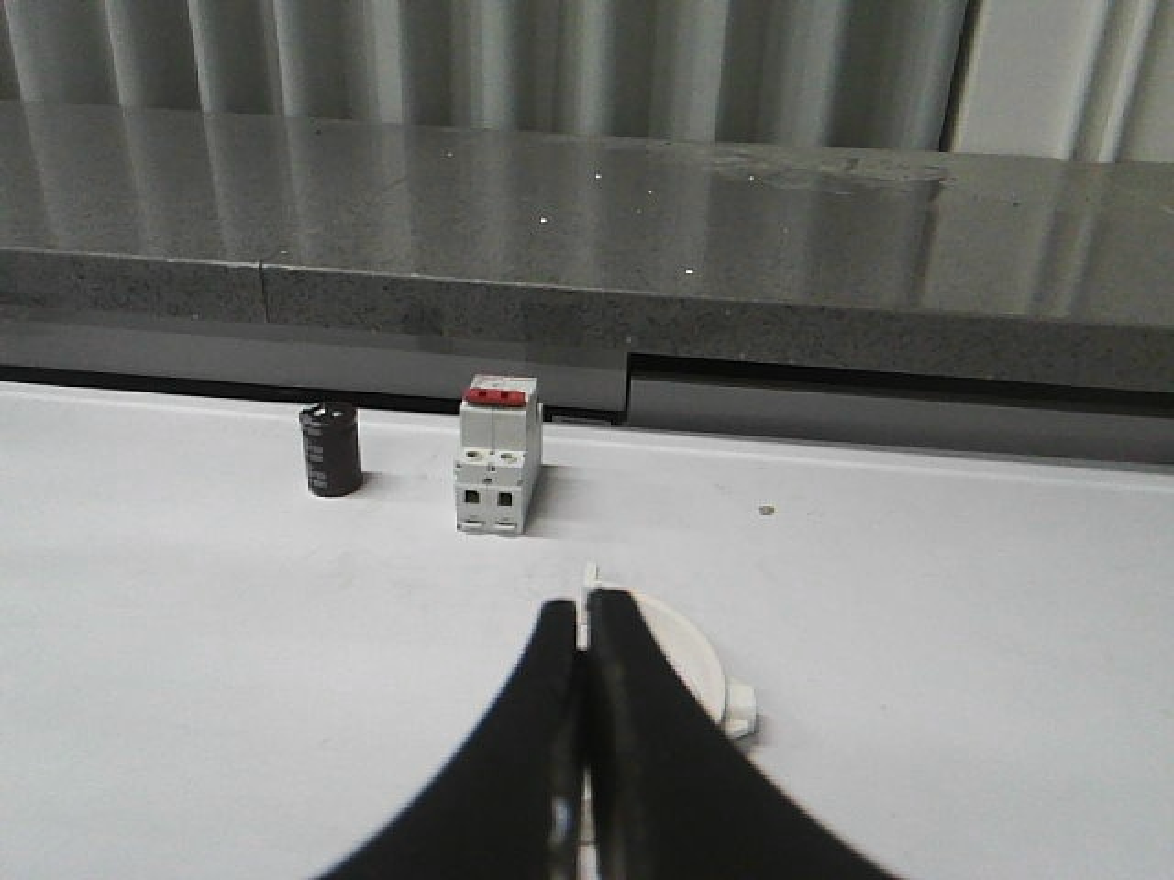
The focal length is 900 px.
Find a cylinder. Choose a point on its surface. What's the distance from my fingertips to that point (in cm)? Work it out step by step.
Where the fingertips would meet: pixel (604, 666), depth ≈ 11.7 cm
Cylinder: pixel (327, 422), depth ≈ 49.2 cm
Ahead = object depth - fingertip depth = 49.2 - 11.7 = 37.5 cm
Right of the fingertips ≈ -14.1 cm
Down from the fingertips ≈ -3.0 cm
Distance = √(ahead² + right² + down²) = √(37.5² + (-14.1)² + (-3.0)²) = 40.2 cm
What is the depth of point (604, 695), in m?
0.09
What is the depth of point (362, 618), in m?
0.42
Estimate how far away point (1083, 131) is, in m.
1.09
